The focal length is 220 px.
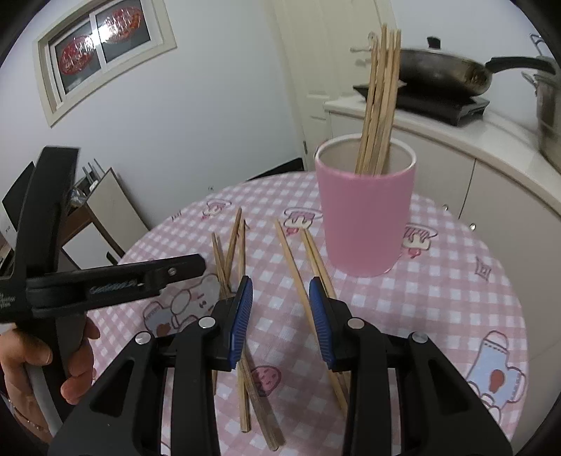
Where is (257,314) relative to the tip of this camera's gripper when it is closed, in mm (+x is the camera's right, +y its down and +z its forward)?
(-21, 43, 59)

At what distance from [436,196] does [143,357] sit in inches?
17.70

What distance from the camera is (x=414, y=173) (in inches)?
5.13

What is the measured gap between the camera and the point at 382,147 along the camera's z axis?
0.160 meters

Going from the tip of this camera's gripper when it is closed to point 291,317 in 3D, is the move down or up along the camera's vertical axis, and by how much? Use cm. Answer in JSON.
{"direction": "down", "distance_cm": 4.2}

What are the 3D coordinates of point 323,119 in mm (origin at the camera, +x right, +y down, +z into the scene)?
(290, -709, 1263)

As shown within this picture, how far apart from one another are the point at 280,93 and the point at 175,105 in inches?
30.00

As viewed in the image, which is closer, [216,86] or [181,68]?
[181,68]

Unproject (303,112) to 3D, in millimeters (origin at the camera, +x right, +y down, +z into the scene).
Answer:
(173, -840, 1398)

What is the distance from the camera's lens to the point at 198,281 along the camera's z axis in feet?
0.766

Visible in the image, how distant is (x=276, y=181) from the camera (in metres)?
0.359

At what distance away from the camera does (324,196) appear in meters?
0.165

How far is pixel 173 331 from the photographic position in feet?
0.616

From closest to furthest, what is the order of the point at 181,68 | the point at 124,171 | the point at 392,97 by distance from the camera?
the point at 392,97 → the point at 181,68 → the point at 124,171

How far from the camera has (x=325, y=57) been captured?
35.27 inches

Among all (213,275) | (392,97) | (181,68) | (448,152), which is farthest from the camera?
(181,68)

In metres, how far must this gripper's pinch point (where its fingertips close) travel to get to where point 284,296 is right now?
0.074

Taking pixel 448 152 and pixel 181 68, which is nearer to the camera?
pixel 448 152

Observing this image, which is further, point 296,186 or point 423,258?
point 296,186

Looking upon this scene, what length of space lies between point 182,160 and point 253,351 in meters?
1.481

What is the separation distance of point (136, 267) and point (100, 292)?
0.031m

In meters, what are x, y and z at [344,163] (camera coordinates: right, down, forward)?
(0.060, -0.060, 0.187)

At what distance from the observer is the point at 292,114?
4.987 feet

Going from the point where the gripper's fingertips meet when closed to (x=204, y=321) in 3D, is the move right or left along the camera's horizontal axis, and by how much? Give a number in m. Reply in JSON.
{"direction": "left", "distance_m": 0.029}

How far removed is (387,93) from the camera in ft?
0.476

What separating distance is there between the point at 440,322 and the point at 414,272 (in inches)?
2.30

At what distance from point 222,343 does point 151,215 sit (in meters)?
1.673
